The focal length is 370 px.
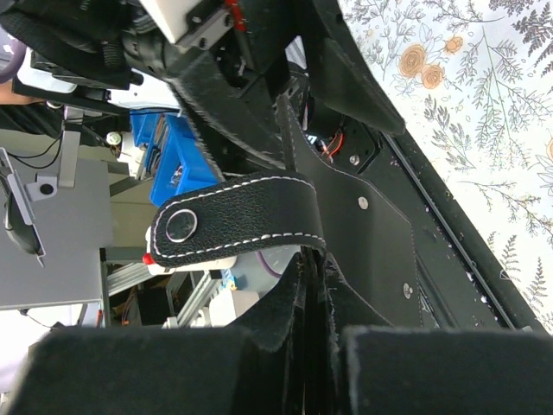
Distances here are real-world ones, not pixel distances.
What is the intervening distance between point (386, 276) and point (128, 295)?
3.041 metres

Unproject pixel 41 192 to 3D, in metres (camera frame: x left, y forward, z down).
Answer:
(0.474, 0.805, -0.030)

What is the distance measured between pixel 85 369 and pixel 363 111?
24.1cm

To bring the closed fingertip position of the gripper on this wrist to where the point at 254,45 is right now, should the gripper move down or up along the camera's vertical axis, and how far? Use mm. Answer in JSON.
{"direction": "up", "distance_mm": 111}

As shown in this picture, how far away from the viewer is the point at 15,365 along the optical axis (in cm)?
273.6

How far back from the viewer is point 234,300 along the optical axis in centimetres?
67.0

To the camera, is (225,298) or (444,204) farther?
(225,298)

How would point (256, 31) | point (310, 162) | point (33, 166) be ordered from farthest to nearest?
point (33, 166)
point (256, 31)
point (310, 162)

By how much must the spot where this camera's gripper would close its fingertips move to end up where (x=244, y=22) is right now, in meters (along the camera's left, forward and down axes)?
(0.031, 0.051, -0.117)

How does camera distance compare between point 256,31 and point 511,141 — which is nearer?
point 256,31

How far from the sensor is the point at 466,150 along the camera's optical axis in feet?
1.237

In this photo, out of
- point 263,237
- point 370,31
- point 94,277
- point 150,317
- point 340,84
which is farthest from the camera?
point 150,317

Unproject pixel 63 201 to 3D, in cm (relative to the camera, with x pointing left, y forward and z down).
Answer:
(123.8, 231.4, -3.2)

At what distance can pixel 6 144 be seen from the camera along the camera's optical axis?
790 millimetres

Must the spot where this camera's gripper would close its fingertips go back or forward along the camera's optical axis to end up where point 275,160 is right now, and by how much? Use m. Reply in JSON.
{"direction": "forward", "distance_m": 0.056}

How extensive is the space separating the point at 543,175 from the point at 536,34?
0.438ft

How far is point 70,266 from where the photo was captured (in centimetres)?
218.3

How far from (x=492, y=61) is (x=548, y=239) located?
0.185 meters

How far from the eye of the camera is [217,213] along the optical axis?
107 mm

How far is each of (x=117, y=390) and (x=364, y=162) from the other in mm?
487

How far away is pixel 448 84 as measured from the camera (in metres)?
0.399

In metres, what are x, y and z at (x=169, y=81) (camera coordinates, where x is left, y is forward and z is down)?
(0.047, 0.172, -0.056)

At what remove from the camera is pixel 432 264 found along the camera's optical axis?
1.318 feet

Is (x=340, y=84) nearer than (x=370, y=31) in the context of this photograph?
Yes

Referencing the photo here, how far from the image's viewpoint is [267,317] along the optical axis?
0.082 meters

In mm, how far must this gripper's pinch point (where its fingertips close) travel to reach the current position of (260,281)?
578

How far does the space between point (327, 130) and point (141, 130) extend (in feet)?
2.337
